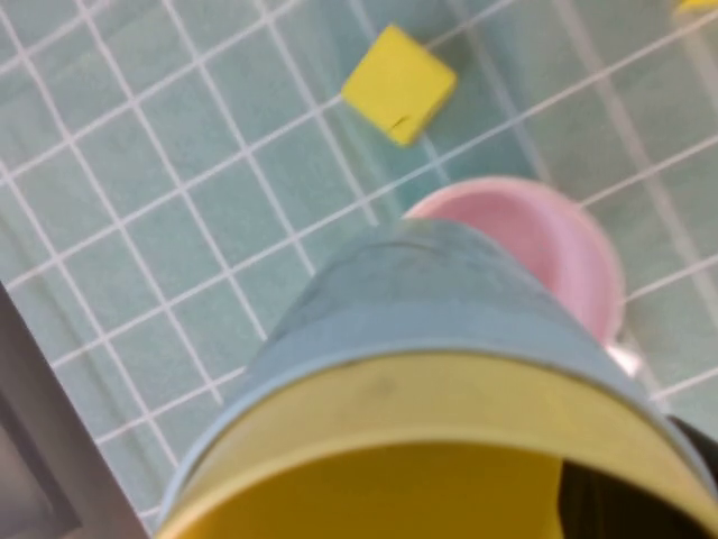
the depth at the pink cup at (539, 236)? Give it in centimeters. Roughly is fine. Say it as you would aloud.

Twenty-nine centimetres.

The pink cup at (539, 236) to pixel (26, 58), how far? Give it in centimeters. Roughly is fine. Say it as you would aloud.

Twenty-six centimetres.

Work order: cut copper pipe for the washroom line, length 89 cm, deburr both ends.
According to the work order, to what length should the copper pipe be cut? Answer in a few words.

89 cm

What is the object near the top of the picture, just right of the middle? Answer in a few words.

a yellow block

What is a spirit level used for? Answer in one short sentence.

It checks whether a surface is perfectly horizontal or vertical.

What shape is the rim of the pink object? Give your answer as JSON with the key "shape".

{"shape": "round"}

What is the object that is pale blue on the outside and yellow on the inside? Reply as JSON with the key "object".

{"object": "cup"}

